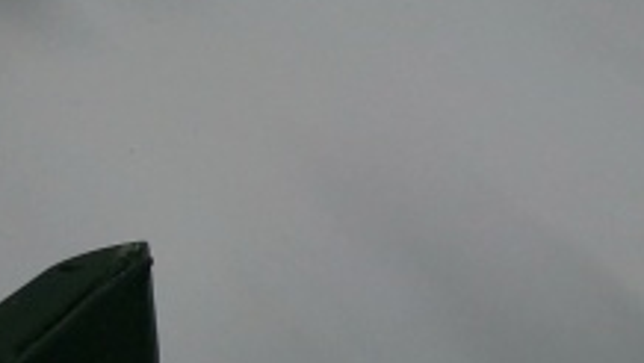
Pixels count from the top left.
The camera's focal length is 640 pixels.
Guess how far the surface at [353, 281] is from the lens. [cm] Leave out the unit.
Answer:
18.2
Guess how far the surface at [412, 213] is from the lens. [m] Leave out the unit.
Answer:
0.196
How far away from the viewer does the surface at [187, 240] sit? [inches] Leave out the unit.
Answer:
7.8
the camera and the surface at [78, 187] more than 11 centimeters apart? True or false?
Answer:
true
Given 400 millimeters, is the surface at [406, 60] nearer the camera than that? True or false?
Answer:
true
